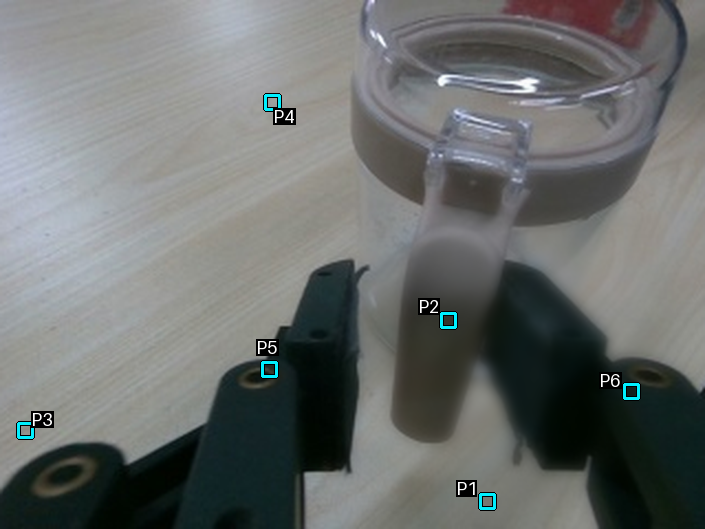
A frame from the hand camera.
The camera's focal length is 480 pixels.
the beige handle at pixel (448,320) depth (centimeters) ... 8.2
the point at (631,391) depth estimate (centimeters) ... 6.2
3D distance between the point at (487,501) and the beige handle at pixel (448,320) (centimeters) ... 8.6
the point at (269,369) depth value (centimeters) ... 7.2
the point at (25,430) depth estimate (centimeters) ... 15.7
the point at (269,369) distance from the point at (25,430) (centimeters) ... 12.9
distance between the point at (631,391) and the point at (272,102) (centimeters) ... 26.7
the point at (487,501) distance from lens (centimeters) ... 13.8
